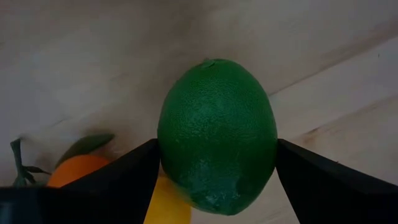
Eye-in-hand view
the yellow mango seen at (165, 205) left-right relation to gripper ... left
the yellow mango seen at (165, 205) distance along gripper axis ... 0.8 cm
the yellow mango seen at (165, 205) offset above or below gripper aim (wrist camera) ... down by 4.7 cm
